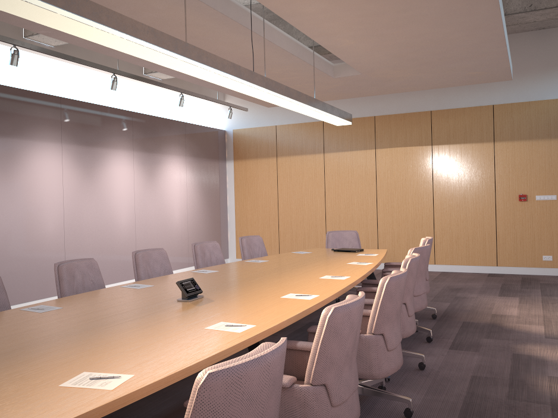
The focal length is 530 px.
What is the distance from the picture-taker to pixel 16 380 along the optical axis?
208 centimetres

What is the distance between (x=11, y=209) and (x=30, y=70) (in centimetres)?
214

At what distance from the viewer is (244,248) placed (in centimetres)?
696

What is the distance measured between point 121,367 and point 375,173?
8.75 metres

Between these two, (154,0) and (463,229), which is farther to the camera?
(463,229)

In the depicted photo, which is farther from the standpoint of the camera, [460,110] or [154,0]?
[460,110]

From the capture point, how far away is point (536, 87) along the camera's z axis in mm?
9202

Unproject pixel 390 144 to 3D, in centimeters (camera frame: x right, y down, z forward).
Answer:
(218, -127, 1032)

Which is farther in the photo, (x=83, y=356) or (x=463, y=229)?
(x=463, y=229)

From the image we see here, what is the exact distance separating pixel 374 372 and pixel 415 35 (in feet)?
12.0

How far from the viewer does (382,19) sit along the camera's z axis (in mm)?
4908

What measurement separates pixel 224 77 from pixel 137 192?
18.4 feet

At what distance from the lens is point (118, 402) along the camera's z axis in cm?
187

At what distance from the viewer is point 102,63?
27.9 feet

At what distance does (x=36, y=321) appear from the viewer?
3.13 meters

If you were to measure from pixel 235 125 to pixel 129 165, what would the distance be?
339 cm

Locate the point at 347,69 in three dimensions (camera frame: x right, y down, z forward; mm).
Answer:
(929, -1900, 7187)

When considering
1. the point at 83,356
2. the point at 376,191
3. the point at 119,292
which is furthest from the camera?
the point at 376,191

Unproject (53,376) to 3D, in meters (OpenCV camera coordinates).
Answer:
(-0.91, 0.68, 2.12)

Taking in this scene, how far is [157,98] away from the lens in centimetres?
1029

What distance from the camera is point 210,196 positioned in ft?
37.2

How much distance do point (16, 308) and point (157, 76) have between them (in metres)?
6.84

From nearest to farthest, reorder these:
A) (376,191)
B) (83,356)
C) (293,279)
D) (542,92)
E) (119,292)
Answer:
(83,356), (119,292), (293,279), (542,92), (376,191)
